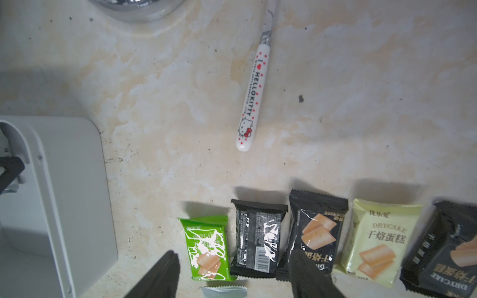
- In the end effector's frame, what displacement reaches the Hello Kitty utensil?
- Go 1.1 cm right, 4.9 cm up and 8.0 cm forward.
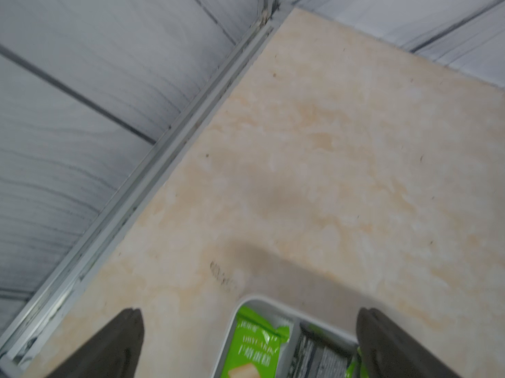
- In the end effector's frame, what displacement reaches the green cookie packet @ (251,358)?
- Go 1.0 cm right, 13.7 cm down and 5.3 cm forward.
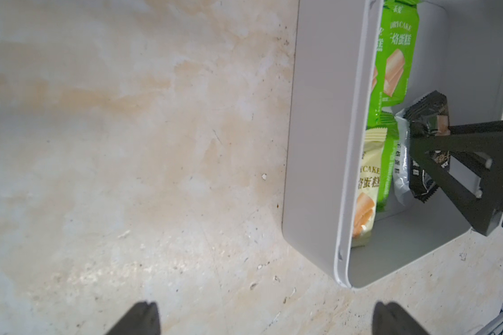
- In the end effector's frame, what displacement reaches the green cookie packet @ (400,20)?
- Go 10.0 cm right, 6.2 cm up and 15.3 cm forward.
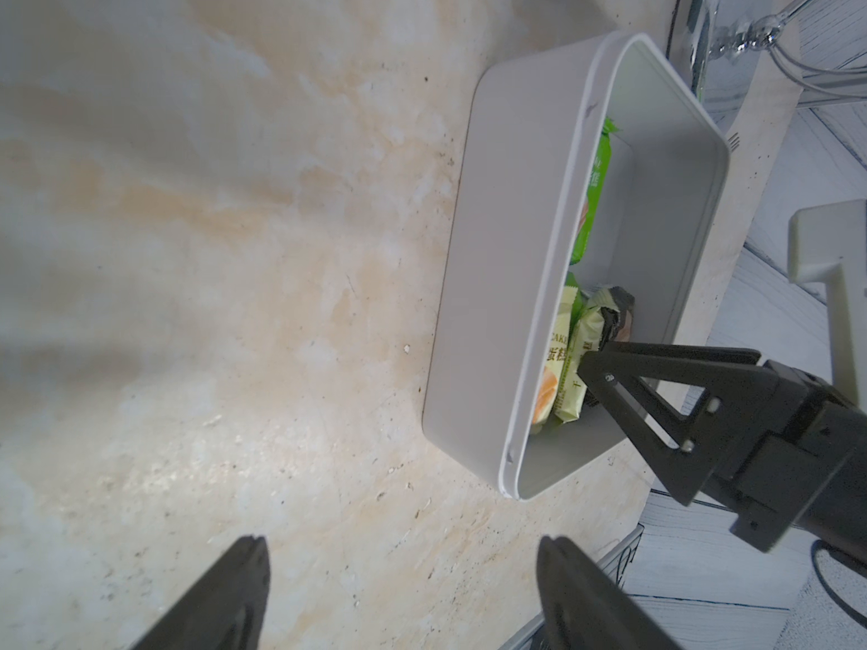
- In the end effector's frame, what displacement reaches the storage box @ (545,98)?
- Go 5.8 cm right, 9.7 cm up and 9.7 cm forward.
